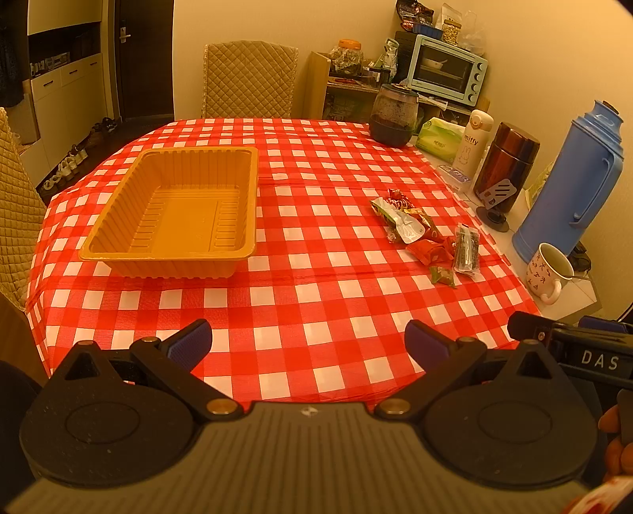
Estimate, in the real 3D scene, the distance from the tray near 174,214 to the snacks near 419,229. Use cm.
about 39.5 centimeters
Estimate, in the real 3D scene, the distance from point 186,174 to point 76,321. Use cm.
about 31.7 centimeters
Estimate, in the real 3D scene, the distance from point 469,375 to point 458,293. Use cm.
about 35.8 centimeters
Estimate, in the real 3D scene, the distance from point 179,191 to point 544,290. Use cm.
about 66.3 centimeters
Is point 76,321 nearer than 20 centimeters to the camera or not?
no
